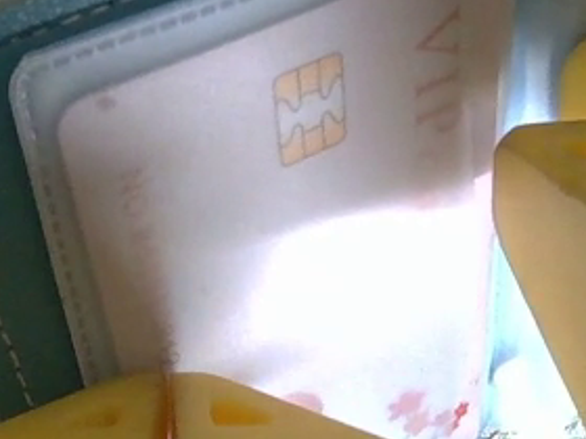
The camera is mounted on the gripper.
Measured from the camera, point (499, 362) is 0.146 m away.
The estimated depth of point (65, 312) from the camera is 0.084 m.
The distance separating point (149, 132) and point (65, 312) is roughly 0.021 m.
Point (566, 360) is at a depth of 0.092 m.
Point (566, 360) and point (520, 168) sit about 0.020 m from each other.
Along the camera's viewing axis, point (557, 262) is 0.088 m out.
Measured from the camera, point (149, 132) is 0.078 m away.
